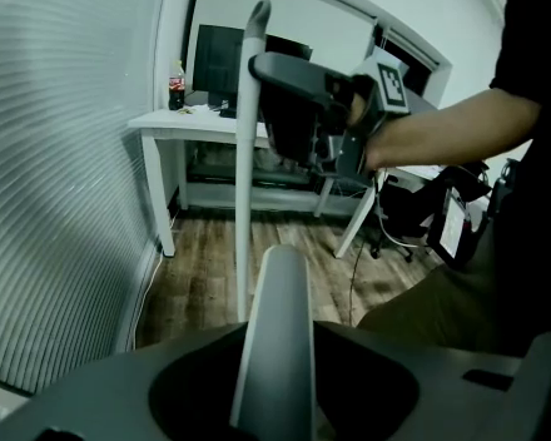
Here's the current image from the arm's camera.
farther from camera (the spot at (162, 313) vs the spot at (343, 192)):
the spot at (343, 192)
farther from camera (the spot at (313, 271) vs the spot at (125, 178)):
the spot at (313, 271)
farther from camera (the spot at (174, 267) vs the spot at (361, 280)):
the spot at (361, 280)
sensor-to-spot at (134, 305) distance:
696 millimeters
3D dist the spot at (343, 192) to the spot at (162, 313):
1885 millimeters
